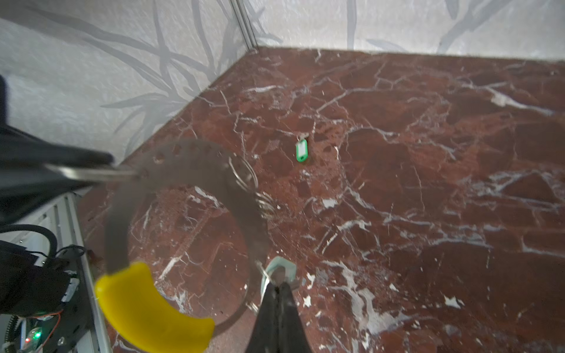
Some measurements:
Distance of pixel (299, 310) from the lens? About 232mm
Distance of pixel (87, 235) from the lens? About 430mm
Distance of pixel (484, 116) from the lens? About 292mm
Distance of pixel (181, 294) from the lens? About 288mm
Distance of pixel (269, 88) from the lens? About 524mm
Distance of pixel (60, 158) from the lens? About 61mm
